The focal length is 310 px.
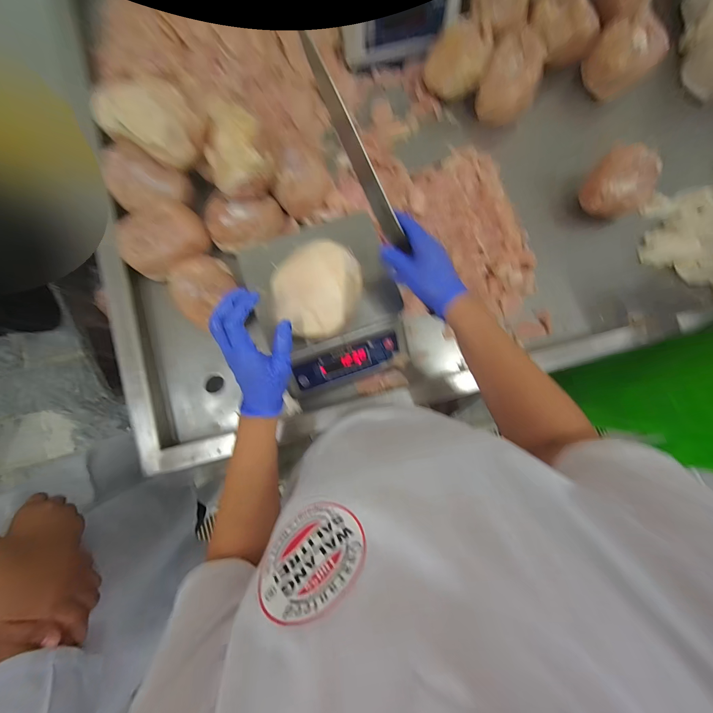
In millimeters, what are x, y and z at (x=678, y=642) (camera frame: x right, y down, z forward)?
(142, 126, 136)

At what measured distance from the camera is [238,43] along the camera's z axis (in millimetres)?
535

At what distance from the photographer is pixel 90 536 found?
0.526 metres

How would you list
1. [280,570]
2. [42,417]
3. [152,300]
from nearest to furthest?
[280,570] → [152,300] → [42,417]

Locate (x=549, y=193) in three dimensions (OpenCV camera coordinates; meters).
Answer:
(0.427, -0.362, 0.683)

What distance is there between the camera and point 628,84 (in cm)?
67.9

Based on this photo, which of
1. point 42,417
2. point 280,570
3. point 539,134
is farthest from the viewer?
point 42,417

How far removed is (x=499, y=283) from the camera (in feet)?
1.947

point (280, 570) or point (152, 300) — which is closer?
point (280, 570)

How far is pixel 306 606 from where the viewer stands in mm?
196

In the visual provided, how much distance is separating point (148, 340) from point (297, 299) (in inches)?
13.56

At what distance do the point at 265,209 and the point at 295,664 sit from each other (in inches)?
23.55

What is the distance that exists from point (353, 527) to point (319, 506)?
38mm

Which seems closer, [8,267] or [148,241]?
[148,241]

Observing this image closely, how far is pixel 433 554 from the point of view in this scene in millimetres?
186

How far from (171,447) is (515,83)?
96.1 cm

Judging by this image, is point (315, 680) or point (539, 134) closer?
point (315, 680)

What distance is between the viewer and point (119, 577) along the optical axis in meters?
0.538

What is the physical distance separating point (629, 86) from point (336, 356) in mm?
887

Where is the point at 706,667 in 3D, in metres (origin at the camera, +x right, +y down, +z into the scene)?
(0.145, 0.129, 0.128)

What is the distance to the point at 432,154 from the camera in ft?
2.173

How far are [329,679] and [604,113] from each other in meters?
1.109

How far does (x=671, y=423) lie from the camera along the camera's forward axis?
833 mm
